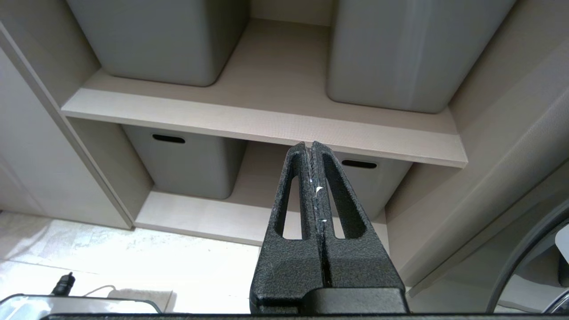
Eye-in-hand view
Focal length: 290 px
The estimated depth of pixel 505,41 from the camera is 40.8 cm.
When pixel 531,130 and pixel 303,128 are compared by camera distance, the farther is pixel 303,128.
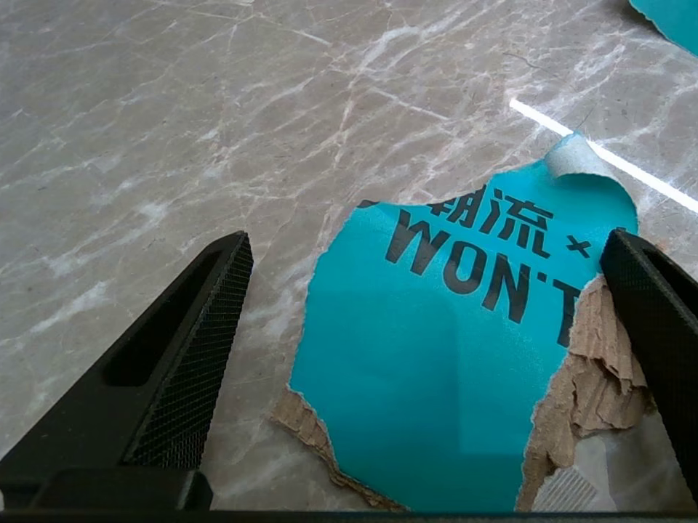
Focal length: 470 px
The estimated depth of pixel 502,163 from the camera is 14.1 cm.
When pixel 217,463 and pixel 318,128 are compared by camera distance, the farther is pixel 318,128.
